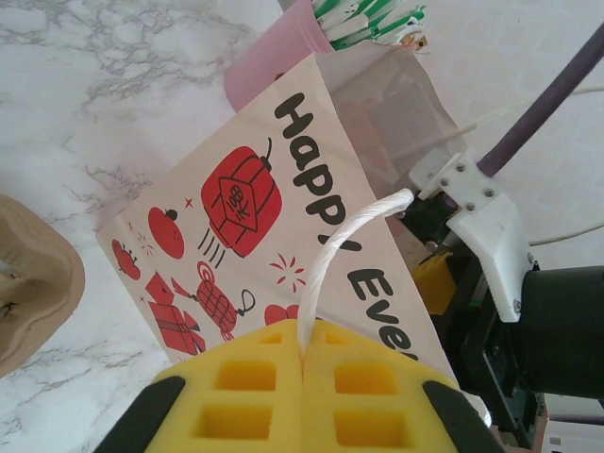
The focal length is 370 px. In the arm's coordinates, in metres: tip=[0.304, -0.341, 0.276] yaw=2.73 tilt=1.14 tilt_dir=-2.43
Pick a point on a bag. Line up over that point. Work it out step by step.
Bag: pixel (237, 217)
Spot straight below the gripper: (61, 374)
Error right in the picture ≈ 0.024 m
Error up in the picture ≈ 0.072 m
Picture right, in the arm's axes = (cos(yaw), sin(yaw)) = (cos(2.73), sin(2.73)) = (-0.916, 0.400)
Picture up, in the arm's axes = (-sin(yaw), cos(yaw)) = (-0.400, -0.916)
Move = error right × picture right + error up × picture up = 0.024 × (-0.916, 0.400) + 0.072 × (-0.400, -0.916) = (-0.051, -0.056) m
New position = tip + move = (0.304, -0.341) + (-0.051, -0.056) = (0.253, -0.397) m
Length of the move = √((-0.051)² + (-0.056)²) = 0.076 m
Lined up already (within 0.02 m)? 0.076 ≥ 0.02, so no
